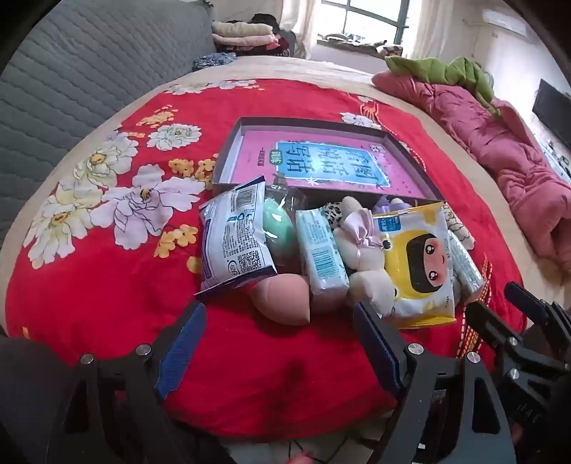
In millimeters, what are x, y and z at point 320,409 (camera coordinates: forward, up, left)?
(133, -127, -30)

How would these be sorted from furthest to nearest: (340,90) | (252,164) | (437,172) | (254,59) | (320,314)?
(254,59) > (340,90) > (437,172) > (252,164) > (320,314)

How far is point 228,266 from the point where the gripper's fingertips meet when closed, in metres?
0.05

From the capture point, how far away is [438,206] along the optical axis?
16.6 centimetres

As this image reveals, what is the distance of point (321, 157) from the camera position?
0.33m

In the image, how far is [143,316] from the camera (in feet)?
0.53

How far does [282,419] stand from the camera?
128 mm

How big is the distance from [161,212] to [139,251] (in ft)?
0.16

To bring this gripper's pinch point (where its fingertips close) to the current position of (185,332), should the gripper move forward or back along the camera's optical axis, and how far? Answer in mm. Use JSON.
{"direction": "back", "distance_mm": 42}

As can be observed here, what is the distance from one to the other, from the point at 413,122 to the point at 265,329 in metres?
0.71

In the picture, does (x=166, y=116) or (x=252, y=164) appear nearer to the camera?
(x=252, y=164)

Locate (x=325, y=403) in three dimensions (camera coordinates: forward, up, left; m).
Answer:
(0.137, -0.123, -0.034)

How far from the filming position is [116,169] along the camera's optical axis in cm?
26.7

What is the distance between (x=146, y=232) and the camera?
212 mm

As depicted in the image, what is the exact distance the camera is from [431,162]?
1.258ft

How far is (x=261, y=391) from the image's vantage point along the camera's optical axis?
139 millimetres

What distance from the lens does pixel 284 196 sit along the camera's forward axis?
0.21 m

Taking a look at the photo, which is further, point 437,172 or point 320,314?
point 437,172

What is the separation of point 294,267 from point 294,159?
0.19 metres

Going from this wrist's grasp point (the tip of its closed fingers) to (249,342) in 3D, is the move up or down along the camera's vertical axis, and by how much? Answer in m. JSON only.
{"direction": "down", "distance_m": 0.042}

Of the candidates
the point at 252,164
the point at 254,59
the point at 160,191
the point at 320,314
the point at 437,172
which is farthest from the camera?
the point at 254,59

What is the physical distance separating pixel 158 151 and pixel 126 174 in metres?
0.07

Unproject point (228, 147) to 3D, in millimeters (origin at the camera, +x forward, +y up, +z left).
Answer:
(294, 143, 78)

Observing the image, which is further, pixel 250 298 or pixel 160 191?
pixel 160 191

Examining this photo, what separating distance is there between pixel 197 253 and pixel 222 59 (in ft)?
4.72

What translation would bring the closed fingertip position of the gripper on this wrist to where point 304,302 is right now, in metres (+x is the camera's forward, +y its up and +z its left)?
(0.022, -0.006, -0.016)

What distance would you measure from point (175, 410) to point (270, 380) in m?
0.08
